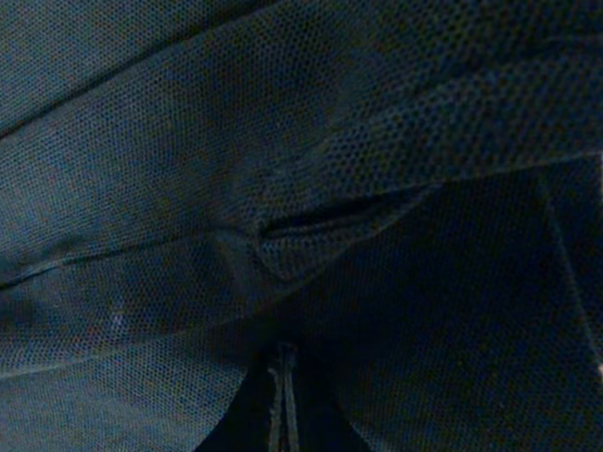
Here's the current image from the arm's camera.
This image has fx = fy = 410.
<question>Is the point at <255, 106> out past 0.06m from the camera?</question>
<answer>yes</answer>
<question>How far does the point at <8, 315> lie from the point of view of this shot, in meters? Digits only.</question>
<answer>0.100</answer>
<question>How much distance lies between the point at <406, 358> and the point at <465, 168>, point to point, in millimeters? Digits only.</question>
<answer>43</answer>
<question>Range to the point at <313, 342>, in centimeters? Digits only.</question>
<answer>8.9</answer>
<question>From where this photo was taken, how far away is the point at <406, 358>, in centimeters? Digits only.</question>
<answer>8.5</answer>
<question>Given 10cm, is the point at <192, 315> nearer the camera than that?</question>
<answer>yes</answer>
